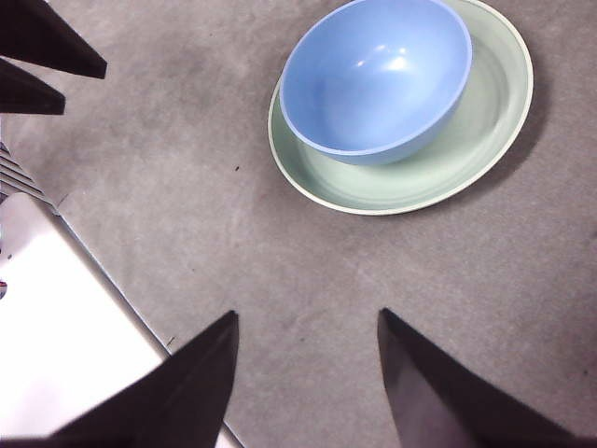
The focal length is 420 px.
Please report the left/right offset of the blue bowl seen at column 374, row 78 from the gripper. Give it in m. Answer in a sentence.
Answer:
The left/right displacement of the blue bowl seen at column 374, row 78 relative to the tool tip is 0.057 m to the right.
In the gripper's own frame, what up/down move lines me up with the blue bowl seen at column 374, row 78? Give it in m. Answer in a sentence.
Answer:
The up/down offset of the blue bowl seen at column 374, row 78 from the tool axis, in the tool frame, is 0.057 m up.
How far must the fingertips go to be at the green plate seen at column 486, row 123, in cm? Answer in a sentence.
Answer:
The green plate seen at column 486, row 123 lies roughly 24.5 cm from the fingertips.
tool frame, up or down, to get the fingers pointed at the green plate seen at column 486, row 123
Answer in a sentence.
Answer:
In the gripper's own frame, pointing straight at the green plate seen at column 486, row 123 requires the gripper to move up.
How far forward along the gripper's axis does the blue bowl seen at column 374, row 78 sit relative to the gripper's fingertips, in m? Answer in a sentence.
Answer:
To be level with the blue bowl seen at column 374, row 78, the gripper must still advance 0.266 m.
